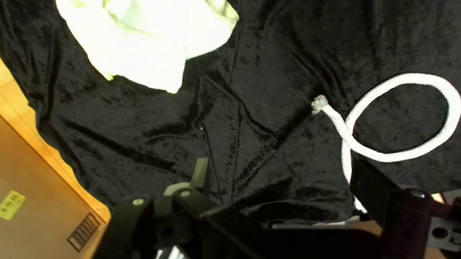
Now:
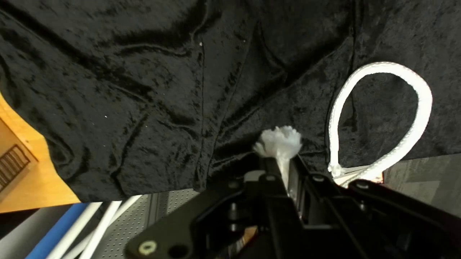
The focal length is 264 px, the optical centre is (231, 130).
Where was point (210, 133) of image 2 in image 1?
[226, 190]
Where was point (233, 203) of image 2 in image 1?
on the gripper
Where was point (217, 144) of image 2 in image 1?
[234, 198]
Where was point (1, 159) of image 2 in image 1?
[80, 226]
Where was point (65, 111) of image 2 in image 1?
[119, 186]
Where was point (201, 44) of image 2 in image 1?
[201, 128]
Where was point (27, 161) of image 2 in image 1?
[98, 224]
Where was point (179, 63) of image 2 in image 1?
[190, 142]
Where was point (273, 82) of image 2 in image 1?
[267, 145]
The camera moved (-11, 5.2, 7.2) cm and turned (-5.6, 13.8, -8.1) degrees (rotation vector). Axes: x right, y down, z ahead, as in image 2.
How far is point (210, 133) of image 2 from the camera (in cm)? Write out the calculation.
Same point in image 1: (226, 190)
Lens distortion: small
Without the rotation = (226, 190) rotated by (5.6, -13.8, 8.1) degrees = (155, 159)
Shift in x = 155 - 210 = -55 px
Pixels from centre = 155 - 231 = -76 px
Depth = (focal length * move right - pixels from centre * move ahead) / shift = (264 * (-11) - (-76) * 7.2) / (-55) = (-2904 - (-547.2)) / (-55) = -2356.8 / (-55) = 42.9 cm
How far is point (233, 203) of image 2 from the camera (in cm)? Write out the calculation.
Same point in image 1: it moves with the camera, so can't triangulate
Depth by eye ≈ 11.8 cm
